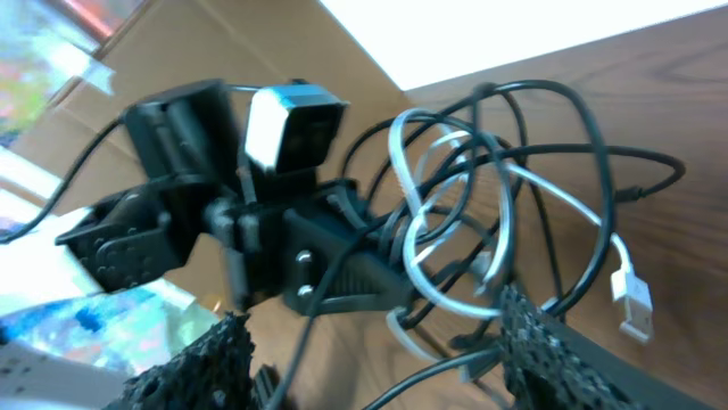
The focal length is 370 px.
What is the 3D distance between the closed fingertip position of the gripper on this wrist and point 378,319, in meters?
0.460

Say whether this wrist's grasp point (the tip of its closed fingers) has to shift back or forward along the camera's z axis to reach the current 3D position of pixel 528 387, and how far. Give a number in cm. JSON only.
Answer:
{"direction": "back", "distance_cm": 2.7}

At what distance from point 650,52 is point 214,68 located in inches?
33.25

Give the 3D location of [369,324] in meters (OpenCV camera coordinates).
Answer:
(0.013, 0.177, 0.542)

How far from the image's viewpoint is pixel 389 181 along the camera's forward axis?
78.5cm

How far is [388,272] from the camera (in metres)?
0.174

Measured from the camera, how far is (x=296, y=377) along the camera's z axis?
589 mm

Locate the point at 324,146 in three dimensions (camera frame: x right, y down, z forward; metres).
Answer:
(-0.021, -0.033, 0.212)

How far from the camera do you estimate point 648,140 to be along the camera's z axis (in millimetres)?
394

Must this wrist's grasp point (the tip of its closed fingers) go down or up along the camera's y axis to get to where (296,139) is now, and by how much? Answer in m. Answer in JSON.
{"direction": "up", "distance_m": 0.068}

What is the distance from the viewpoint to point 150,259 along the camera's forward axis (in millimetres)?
254

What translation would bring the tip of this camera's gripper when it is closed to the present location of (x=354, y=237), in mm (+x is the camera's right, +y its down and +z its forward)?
(-3, -17, 96)

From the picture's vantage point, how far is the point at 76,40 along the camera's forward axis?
0.765m

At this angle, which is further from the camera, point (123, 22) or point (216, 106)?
point (123, 22)

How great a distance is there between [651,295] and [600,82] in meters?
0.326

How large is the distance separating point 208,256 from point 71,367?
1.796ft

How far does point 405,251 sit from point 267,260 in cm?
7.6

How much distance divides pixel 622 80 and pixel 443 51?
16.58 inches

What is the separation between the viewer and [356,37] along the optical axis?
101.2 cm

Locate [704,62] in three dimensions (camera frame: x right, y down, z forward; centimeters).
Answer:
(37.8, -15.5, 40.3)

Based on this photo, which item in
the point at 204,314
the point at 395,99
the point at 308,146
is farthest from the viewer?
the point at 395,99

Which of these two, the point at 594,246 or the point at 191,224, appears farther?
the point at 594,246

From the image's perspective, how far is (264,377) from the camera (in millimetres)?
623

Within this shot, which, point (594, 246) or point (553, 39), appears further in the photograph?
point (553, 39)

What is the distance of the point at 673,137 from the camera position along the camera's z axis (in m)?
0.375

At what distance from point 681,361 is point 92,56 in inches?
41.16

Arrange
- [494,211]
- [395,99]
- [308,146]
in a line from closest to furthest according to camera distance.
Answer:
1. [308,146]
2. [494,211]
3. [395,99]
